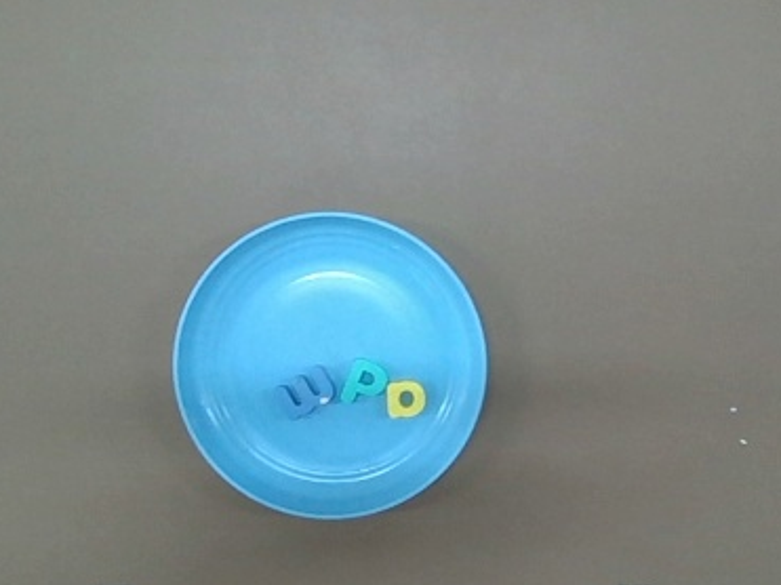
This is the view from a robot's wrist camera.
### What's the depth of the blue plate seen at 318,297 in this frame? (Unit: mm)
I'd estimate 531 mm.

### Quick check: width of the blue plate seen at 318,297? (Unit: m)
Around 0.197 m across.

